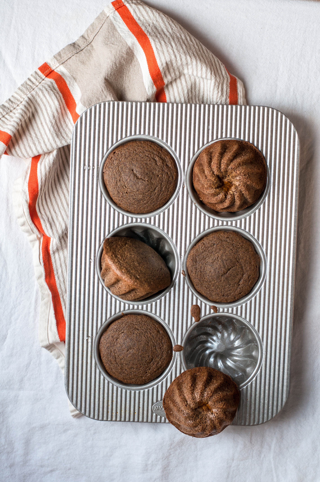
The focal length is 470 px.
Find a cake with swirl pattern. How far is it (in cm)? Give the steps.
Position in the image: (230, 175)
Endpoints: (199, 197), (260, 152)
Size in pixels = sqrt((260 - 199)**2 + (197 - 152)**2) = 76 px
Real size ~ 9.1 cm
Depth = focal length * real size / size in pixels = 470 * 9.1 / 76 = 56.3 cm
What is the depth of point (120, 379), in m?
0.608
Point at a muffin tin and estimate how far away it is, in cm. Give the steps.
Position in the image: (173, 239)
Endpoints: (164, 420), (183, 104)
Size in pixels = sqrt((183 - 164)**2 + (420 - 104)**2) = 317 px
Real size ~ 40.2 cm
Depth = focal length * real size / size in pixels = 470 * 40.2 / 317 = 59.6 cm
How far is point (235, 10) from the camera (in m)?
0.664
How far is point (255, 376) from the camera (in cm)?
60.6
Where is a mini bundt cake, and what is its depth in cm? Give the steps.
Position in the image: (201, 402)
Endpoints: (165, 411), (238, 392)
Size in pixels = sqrt((238 - 165)**2 + (411 - 392)**2) = 75 px
Real size ~ 9.0 cm
Depth = focal length * real size / size in pixels = 470 * 9.0 / 75 = 56.4 cm
